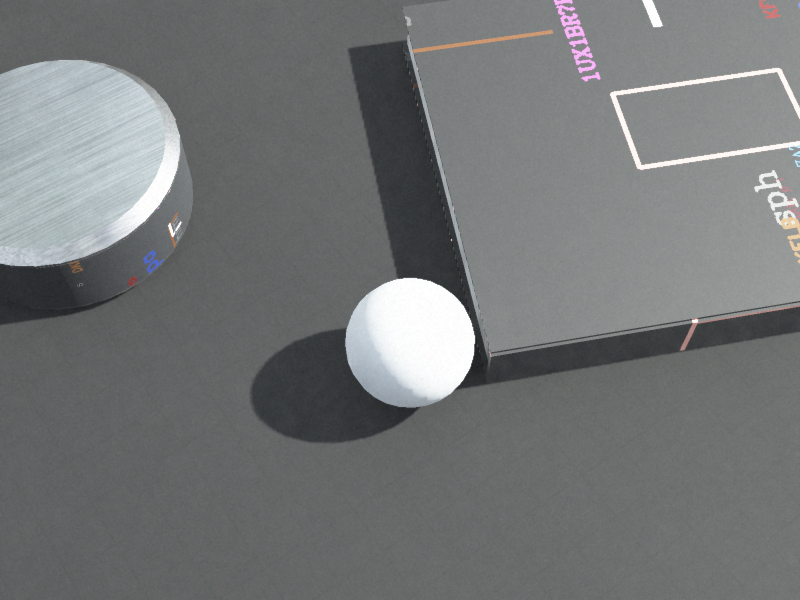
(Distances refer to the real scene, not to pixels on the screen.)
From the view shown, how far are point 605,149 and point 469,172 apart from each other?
1.89 inches

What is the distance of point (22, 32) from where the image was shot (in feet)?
1.404

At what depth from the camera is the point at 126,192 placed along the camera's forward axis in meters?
0.346

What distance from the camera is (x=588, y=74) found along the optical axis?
391 millimetres

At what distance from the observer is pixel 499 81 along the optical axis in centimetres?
38.9

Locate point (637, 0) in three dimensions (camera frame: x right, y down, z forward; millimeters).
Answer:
(89, -113, 410)

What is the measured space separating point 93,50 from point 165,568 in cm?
21.0

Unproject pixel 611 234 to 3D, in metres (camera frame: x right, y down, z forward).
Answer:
(0.069, -0.021, 0.357)

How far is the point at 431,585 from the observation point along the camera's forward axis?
319 millimetres

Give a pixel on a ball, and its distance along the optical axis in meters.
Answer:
(409, 343), 0.316 meters

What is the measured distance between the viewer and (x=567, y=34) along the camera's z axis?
0.401 metres

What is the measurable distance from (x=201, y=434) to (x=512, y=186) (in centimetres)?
13.1

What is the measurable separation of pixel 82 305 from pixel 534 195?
6.09 inches

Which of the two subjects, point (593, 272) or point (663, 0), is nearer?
point (593, 272)

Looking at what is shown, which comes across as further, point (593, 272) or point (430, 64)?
point (430, 64)

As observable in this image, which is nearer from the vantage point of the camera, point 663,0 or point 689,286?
point 689,286

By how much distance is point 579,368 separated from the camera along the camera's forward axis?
35.4cm

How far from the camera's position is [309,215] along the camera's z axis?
38.4 centimetres
